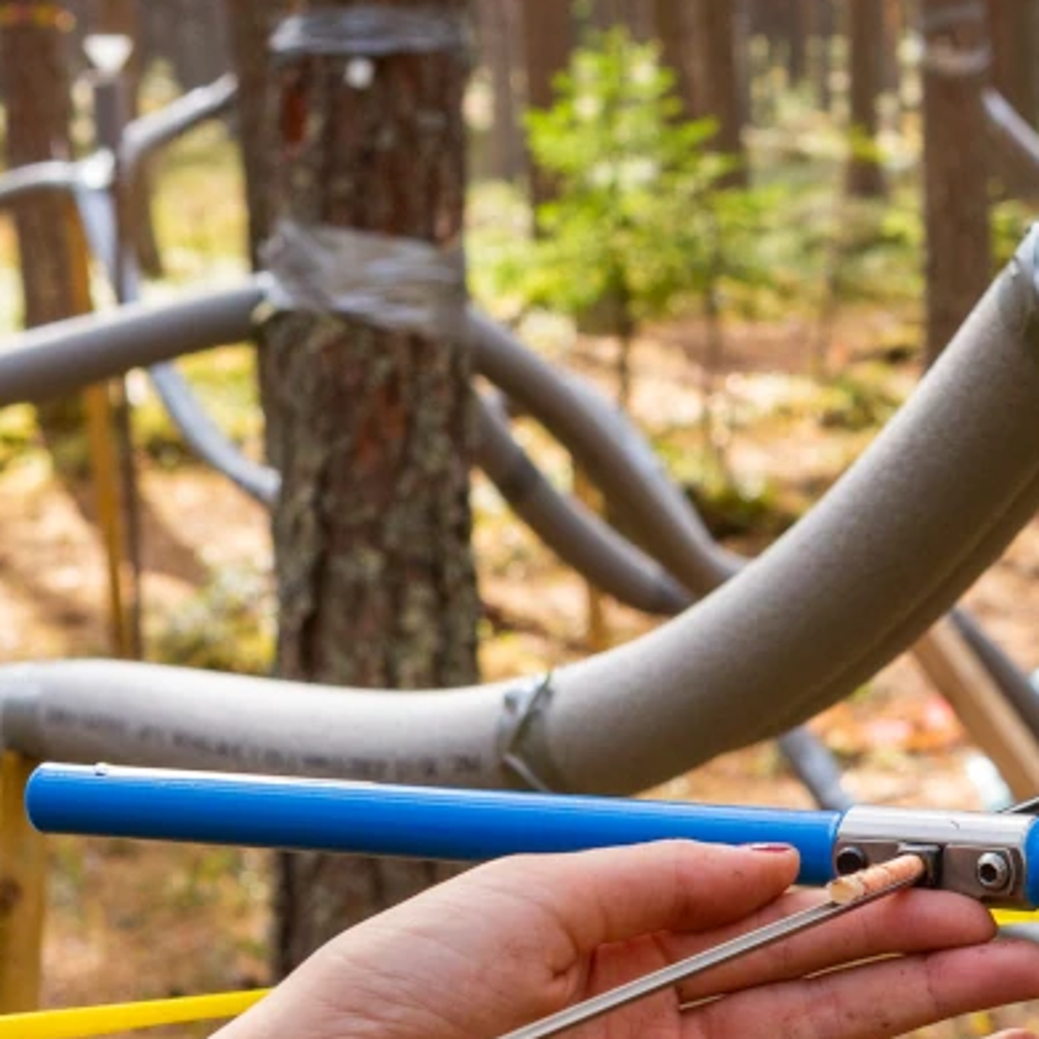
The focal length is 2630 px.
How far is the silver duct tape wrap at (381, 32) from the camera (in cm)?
425.4
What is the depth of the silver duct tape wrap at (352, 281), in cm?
425.4
